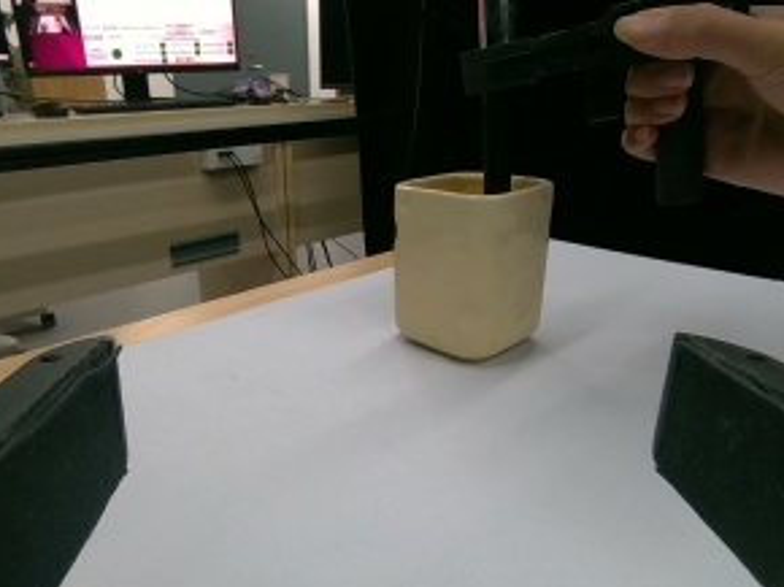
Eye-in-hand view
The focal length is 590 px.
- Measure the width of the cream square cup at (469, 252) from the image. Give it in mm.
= 96
